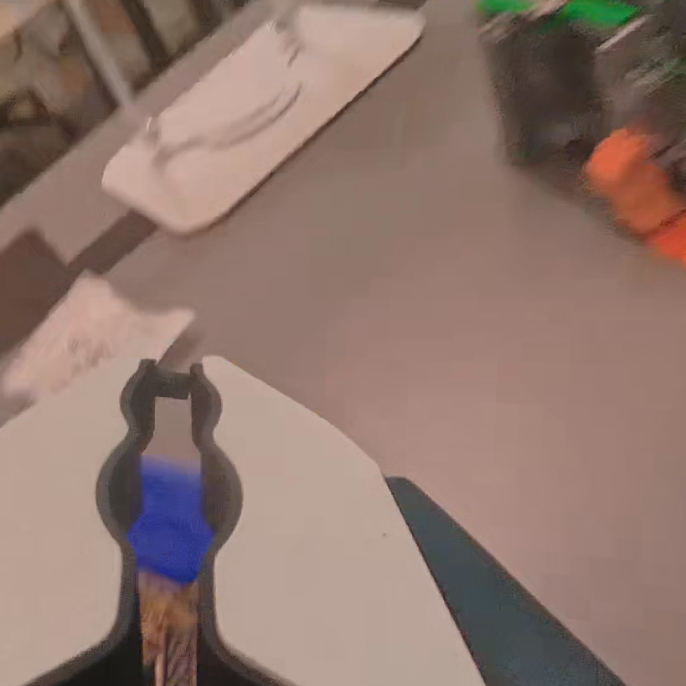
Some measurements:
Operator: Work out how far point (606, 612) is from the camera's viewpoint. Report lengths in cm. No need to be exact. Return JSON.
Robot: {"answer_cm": 25}
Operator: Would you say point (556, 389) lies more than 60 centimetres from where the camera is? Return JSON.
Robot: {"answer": false}
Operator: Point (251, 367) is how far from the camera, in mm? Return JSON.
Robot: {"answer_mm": 364}
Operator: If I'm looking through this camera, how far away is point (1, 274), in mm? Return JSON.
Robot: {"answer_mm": 509}
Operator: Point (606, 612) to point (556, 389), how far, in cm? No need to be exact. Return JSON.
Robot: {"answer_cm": 9}
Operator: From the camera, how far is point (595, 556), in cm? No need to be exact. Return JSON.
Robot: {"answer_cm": 26}
